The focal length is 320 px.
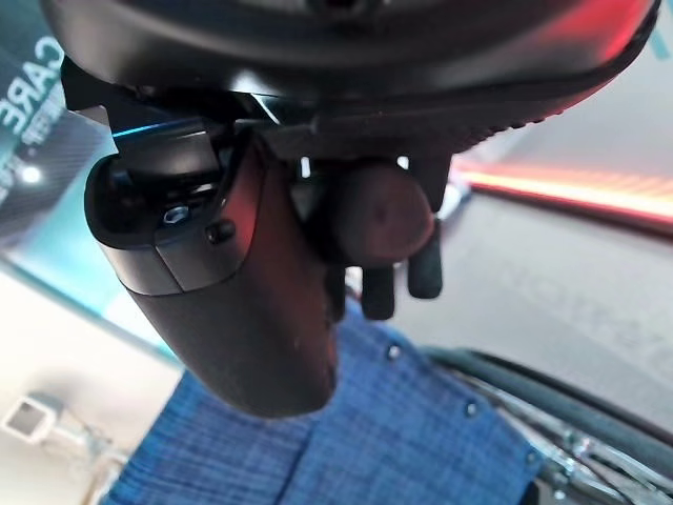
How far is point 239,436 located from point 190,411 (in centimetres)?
3.2

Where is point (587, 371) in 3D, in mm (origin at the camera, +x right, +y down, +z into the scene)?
(550, 244, 709)

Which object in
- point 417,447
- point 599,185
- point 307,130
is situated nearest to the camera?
point 307,130

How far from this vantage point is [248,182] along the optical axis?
0.06 m

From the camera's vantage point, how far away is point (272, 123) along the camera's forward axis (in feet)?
0.20

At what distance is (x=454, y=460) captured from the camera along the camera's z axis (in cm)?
29.1

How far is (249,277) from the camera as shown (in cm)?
6.1

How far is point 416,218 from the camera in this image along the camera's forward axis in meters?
0.08

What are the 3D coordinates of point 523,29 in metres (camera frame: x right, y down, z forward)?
(0.027, -0.034, 0.048)

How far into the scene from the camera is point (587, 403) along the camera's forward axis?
10.98 inches

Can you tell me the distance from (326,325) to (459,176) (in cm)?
148.3

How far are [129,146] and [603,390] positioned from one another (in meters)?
0.89

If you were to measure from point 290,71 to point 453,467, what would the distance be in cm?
34.2

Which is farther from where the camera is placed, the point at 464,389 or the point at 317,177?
the point at 464,389

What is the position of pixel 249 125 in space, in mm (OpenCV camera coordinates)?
(-17, -27, 63)

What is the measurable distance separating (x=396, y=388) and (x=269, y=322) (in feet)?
0.65

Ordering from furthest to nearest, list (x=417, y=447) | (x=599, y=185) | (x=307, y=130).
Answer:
(x=599, y=185) → (x=417, y=447) → (x=307, y=130)

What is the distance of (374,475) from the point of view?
22.6 centimetres

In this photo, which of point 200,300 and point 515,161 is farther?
point 515,161

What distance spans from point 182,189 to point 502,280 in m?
1.17

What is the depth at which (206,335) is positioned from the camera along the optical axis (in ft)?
0.22

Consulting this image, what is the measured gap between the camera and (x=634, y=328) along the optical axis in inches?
26.90

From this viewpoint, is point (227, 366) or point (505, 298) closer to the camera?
point (227, 366)
